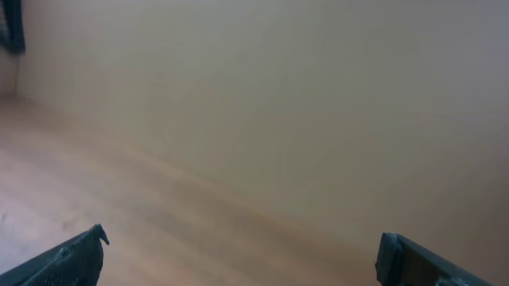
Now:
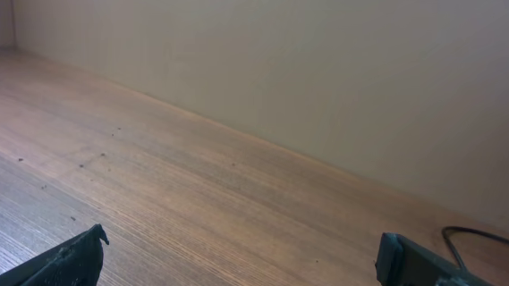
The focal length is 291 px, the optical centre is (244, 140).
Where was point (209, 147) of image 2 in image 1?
[193, 208]
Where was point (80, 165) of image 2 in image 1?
[64, 225]
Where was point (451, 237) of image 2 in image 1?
out of view
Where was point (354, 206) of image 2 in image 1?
[332, 276]
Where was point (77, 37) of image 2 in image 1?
[77, 92]
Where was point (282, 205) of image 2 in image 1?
[260, 273]
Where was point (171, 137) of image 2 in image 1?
[157, 196]
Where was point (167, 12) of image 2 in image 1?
[165, 77]
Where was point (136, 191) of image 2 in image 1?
[116, 255]
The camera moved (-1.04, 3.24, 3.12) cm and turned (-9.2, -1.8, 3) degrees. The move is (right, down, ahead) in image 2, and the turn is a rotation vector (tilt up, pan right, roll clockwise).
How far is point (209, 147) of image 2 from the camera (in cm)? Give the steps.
Same point in image 1: (193, 208)
Lens distortion: small
Without the rotation = (193, 208) rotated by (9.2, 1.8, -3) degrees = (206, 162)
Disparity in y = 162 - 147 = 15 px
Pixels from centre = 162 - 140 = 22 px
Depth = (focal length × move down - pixels from centre × move ahead) / disparity = (291 × 3.24 - 22 × 3.12) / 15 = (942.84 - 68.64) / 15 = 874.2 / 15 = 58.3 cm
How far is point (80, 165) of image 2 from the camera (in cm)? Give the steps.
Same point in image 1: (64, 225)
Lens distortion: small
Without the rotation = (64, 225) rotated by (9.2, 1.8, -3) degrees = (86, 184)
Disparity in y = 184 - 165 = 19 px
Pixels from centre = 184 - 140 = 44 px
Depth = (focal length × move down - pixels from centre × move ahead) / disparity = (291 × 3.24 - 44 × 3.12) / 19 = (942.84 - 137.28) / 19 = 805.56 / 19 = 42.4 cm
